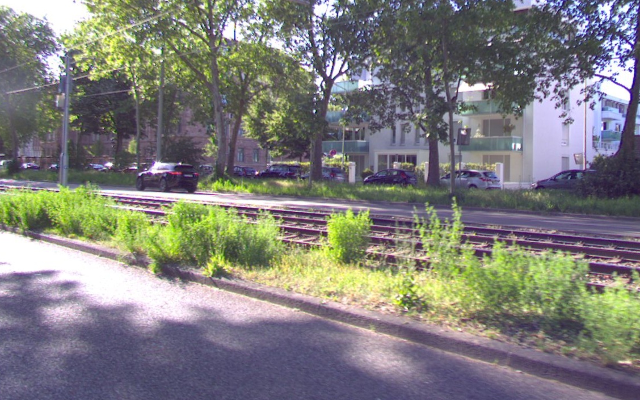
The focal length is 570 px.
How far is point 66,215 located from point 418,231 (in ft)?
22.6

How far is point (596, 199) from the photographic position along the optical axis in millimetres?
19169

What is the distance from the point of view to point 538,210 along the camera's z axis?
19.6 m

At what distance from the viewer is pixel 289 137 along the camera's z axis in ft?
197

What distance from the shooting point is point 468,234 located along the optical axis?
501 inches

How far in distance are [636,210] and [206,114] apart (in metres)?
37.2

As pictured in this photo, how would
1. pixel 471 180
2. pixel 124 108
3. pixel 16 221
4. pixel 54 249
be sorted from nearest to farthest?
1. pixel 54 249
2. pixel 16 221
3. pixel 471 180
4. pixel 124 108

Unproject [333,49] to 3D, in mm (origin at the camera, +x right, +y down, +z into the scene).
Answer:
(867, -9114, 34775)

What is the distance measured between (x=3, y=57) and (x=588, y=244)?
217 feet

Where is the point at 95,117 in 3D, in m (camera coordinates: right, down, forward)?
(-20.79, -7.68, 56.34)

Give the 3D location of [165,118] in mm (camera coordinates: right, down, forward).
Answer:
(-13779, -7293, 53472)

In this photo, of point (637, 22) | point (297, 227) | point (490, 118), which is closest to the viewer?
point (297, 227)

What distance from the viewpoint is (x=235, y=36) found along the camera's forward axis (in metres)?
45.6

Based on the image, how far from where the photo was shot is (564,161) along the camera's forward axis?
46.4 m

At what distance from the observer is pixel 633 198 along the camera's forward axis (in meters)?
20.9

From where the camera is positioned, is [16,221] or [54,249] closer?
[54,249]

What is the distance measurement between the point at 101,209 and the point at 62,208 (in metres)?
0.71

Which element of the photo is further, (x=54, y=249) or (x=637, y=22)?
(x=637, y=22)

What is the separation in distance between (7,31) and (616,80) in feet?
197

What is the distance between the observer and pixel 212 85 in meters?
44.2

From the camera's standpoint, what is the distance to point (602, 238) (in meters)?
10.6

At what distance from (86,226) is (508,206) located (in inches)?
596
